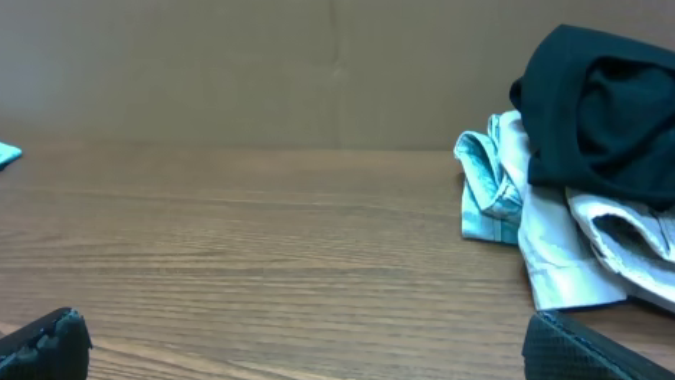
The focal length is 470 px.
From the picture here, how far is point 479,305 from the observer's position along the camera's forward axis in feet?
1.217

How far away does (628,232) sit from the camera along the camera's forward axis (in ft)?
1.073

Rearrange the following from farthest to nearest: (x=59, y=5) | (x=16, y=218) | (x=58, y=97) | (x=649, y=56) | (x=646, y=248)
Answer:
(x=58, y=97) → (x=59, y=5) → (x=16, y=218) → (x=649, y=56) → (x=646, y=248)

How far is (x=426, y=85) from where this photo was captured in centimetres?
58.5

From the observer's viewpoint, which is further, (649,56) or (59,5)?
(59,5)

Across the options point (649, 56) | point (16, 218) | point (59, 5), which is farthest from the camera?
point (59, 5)

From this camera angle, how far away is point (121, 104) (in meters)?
0.675

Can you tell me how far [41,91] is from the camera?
27.09 inches

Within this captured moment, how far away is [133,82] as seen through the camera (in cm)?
65.1

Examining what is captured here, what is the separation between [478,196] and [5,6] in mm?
687

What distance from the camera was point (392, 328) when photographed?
35.3cm

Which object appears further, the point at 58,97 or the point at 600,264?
the point at 58,97

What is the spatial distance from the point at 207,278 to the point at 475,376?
0.754 ft

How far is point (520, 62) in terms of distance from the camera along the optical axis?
21.79 inches

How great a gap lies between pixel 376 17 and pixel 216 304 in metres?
0.371

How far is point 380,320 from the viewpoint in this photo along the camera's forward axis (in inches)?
14.25

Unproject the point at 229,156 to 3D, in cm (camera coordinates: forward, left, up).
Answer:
(64.7, 15.2, 4.8)

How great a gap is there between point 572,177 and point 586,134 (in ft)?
0.121

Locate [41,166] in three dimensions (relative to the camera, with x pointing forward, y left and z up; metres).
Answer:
(0.648, 0.432, 0.034)

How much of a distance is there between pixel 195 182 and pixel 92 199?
124 mm

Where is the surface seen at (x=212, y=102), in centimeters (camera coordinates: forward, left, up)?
(64.6, 17.8, 12.3)

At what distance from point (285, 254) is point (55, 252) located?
0.236 meters

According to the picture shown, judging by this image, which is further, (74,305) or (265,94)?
(265,94)
